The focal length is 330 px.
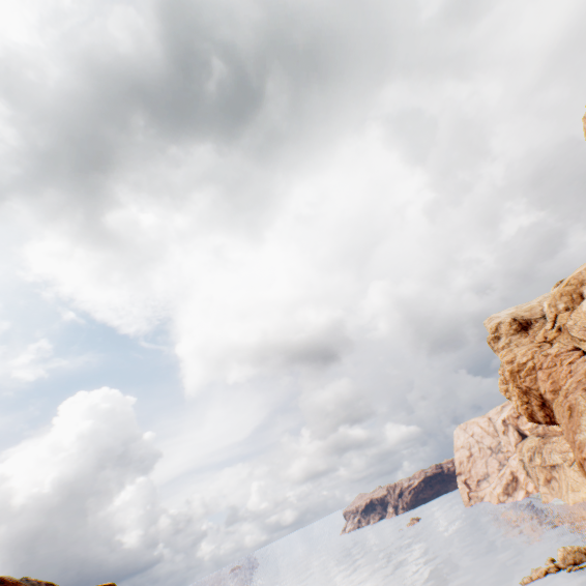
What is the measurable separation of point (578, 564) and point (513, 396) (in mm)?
30526

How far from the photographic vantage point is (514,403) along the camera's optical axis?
6274 cm

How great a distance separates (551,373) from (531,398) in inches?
265

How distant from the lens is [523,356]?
59.0 m

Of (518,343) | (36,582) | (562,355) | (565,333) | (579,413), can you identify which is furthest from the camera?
(518,343)

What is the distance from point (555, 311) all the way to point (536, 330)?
18.8 feet

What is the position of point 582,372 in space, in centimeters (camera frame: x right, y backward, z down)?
(2083, -2417, 575)

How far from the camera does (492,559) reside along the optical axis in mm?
77997

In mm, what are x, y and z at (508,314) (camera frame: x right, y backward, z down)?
(47859, -74293, 4832)

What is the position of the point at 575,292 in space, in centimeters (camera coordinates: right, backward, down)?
(4872, -5800, 0)

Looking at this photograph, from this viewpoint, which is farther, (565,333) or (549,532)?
(549,532)

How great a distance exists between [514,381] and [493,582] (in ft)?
143

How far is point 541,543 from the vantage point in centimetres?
7432

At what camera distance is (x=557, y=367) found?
5323 cm

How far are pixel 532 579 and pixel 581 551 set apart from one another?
1001 cm

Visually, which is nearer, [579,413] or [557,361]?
[579,413]

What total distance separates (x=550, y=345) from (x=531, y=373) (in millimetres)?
6324

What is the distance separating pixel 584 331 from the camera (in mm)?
52538

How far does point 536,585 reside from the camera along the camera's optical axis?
5931cm

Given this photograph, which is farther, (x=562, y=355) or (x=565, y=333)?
(x=565, y=333)

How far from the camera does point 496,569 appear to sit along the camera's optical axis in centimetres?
7209

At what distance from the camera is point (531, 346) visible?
199 feet

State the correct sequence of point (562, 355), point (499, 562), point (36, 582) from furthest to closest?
1. point (499, 562)
2. point (562, 355)
3. point (36, 582)
